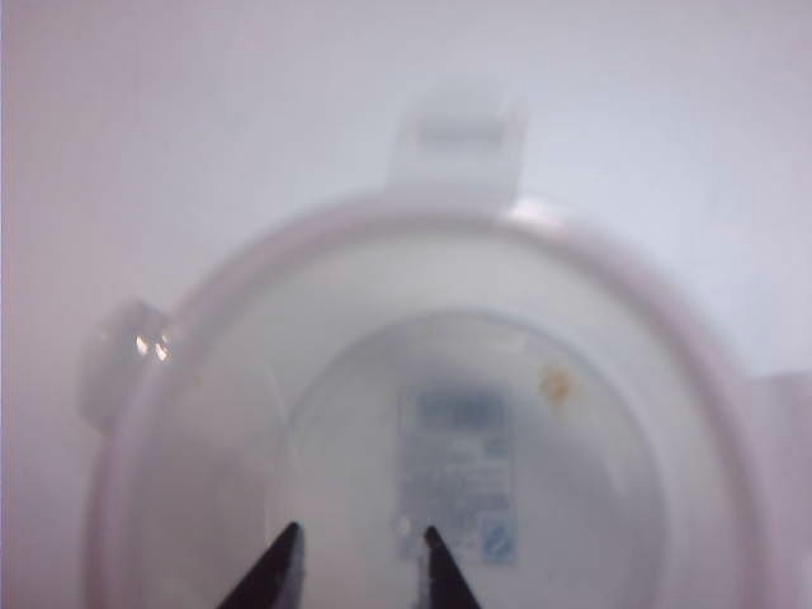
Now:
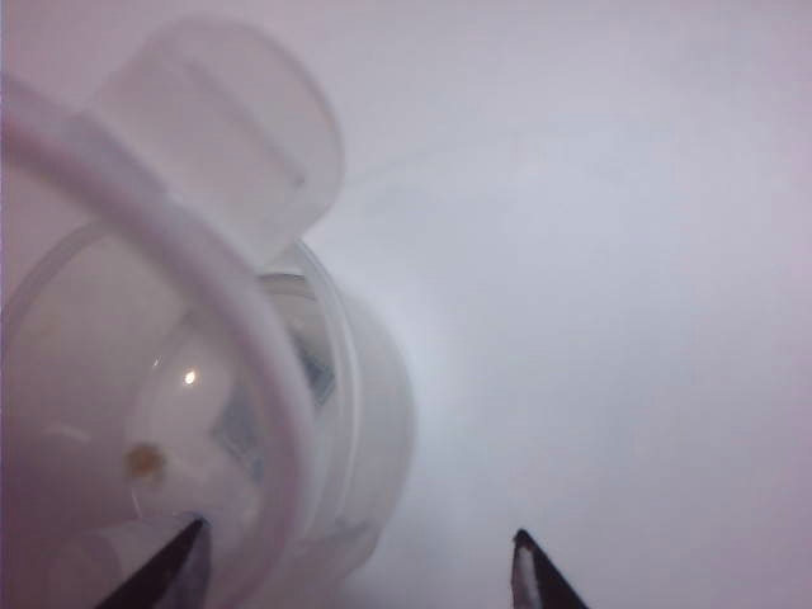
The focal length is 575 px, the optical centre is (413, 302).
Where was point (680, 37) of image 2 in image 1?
out of view
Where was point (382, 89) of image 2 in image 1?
[547, 118]
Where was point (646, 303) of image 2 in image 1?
out of view
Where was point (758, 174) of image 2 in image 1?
out of view
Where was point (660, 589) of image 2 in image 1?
out of view
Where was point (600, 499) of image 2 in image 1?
out of view
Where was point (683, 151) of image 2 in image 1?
out of view
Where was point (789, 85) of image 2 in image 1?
out of view
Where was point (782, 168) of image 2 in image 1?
out of view
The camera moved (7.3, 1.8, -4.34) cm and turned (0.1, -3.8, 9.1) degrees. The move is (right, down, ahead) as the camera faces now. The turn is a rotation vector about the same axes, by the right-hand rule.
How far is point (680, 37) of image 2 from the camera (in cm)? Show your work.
Same point in image 1: out of view, so can't triangulate
Estimated depth ≈ 23.7 cm
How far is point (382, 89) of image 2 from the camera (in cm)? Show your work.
Same point in image 1: (547, 118)
Lens distortion: small
Corrected for the turn = (547, 118) rotated by (-0.1, 3.8, -9.1) degrees = (556, 94)
Disparity in x = 556 - 382 = 174 px
Pixels from centre = 556 - 413 = 143 px
Depth = (focal length × move right - pixels from centre × move ahead) / disparity = (575 × 7.3 - 143 × (-4.34)) / 174 = (4197.5 - (-620.62)) / 174 = 4818.12 / 174 = 27.7 cm
